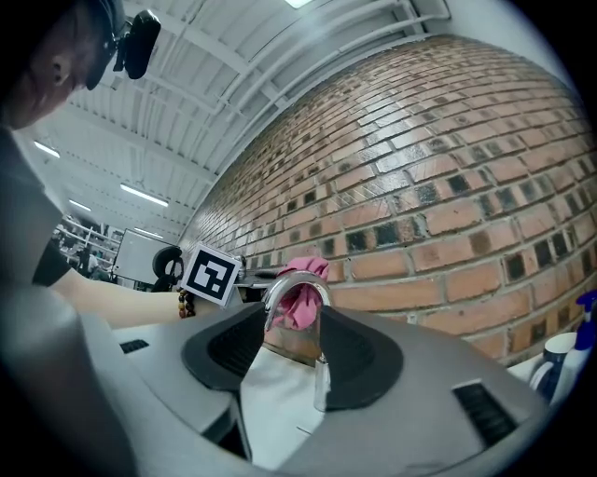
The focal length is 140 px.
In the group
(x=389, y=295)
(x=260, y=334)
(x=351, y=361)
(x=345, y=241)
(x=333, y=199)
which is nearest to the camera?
(x=351, y=361)

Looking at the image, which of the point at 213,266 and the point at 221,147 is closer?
the point at 213,266

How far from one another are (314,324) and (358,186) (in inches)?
14.37

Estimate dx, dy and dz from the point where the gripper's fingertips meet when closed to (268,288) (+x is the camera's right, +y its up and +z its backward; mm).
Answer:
(-27, -13, -63)

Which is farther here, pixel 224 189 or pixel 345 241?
pixel 224 189

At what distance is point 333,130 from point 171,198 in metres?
3.663

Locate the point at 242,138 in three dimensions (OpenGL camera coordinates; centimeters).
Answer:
(-60.2, 110.6, -135.2)

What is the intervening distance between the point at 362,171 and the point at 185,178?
9.887ft

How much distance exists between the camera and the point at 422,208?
22.6 cm

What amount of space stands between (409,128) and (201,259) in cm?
56.9

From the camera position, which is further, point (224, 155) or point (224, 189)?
point (224, 155)

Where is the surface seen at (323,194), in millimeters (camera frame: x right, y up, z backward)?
(85, 127, -413)

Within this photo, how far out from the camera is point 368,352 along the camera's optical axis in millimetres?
49

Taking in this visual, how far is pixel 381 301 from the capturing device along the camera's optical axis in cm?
23.0

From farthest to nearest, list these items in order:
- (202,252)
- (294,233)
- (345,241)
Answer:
1. (294,233)
2. (345,241)
3. (202,252)

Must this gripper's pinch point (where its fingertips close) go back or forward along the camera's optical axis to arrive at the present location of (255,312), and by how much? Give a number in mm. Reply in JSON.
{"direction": "back", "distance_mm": 22}

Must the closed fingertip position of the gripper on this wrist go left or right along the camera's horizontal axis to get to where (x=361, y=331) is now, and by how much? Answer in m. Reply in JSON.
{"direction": "right", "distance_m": 0.041}

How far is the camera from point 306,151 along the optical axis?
551 mm

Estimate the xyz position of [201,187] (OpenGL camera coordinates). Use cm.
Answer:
(-185.7, 95.0, -239.6)

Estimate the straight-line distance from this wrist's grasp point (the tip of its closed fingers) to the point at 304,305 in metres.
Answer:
0.124

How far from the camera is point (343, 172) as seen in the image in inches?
15.24

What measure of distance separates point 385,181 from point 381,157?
8.1cm

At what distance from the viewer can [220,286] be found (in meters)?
0.162

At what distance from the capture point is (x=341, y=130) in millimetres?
449

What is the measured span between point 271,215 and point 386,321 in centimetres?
53.0

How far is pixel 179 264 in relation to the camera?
0.639 meters

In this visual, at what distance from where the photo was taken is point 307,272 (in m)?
0.205
